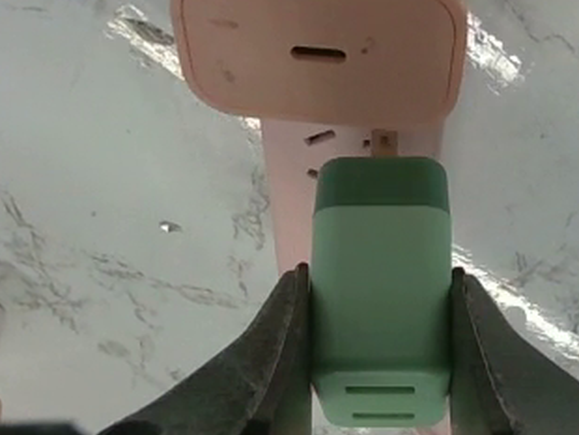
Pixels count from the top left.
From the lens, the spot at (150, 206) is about 25.3 cm away.
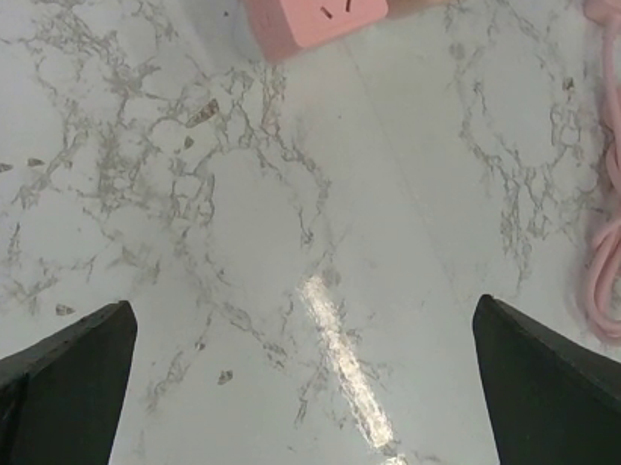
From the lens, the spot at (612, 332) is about 41.5 cm away.
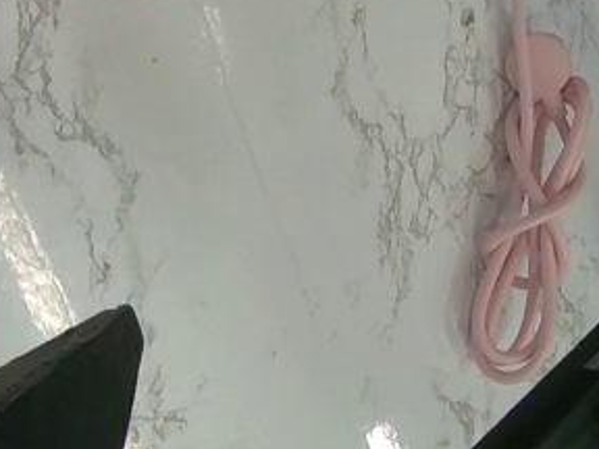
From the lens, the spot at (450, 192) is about 44.1 cm away.
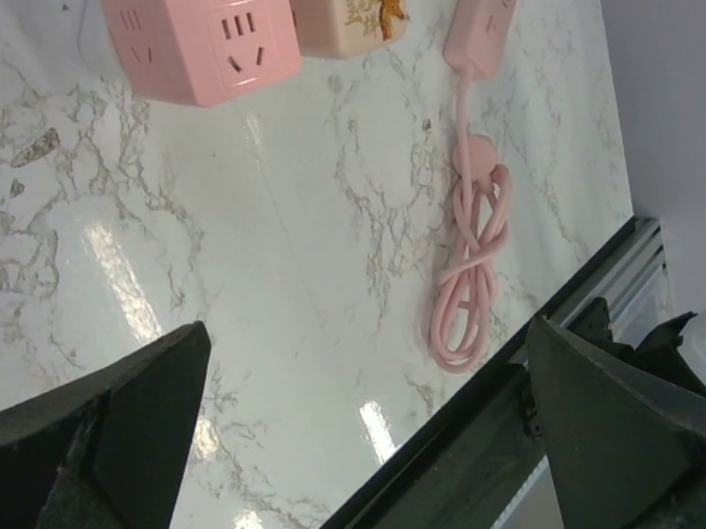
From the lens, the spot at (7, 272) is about 26.3 cm away.
